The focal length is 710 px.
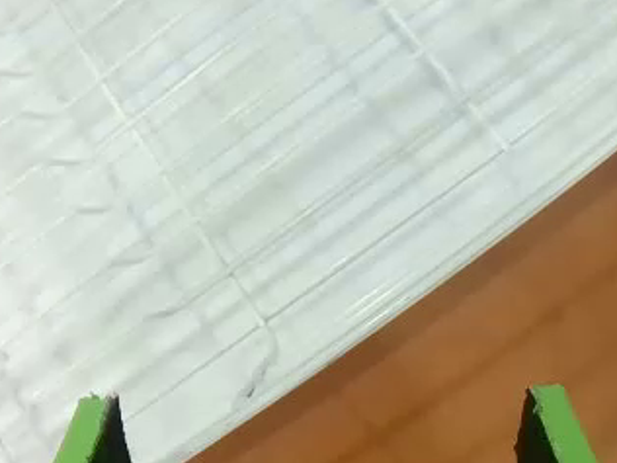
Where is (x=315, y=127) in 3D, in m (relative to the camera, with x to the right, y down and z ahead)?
(0.003, -0.043, 0.293)

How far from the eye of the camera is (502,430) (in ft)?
0.901

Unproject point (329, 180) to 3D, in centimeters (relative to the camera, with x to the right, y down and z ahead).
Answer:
(0.8, -2.1, 29.1)

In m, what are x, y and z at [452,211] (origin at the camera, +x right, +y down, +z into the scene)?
(0.058, -0.008, 0.283)

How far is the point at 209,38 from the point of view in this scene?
0.992 ft

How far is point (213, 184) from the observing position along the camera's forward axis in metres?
0.297

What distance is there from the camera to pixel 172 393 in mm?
292

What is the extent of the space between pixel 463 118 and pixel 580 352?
108 mm

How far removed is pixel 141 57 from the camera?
0.306m

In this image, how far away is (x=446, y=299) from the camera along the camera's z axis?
28.2 centimetres

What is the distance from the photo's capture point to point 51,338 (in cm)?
30.0

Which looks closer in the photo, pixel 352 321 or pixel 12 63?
pixel 352 321

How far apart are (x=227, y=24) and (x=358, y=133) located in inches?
3.02

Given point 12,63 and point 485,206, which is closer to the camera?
point 485,206

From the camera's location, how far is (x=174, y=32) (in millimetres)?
305

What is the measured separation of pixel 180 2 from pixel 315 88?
0.075 meters

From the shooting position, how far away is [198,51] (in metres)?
0.303

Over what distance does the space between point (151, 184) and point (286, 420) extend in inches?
4.54

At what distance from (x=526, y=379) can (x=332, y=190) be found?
0.111m

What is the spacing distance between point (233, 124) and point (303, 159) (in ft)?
0.112
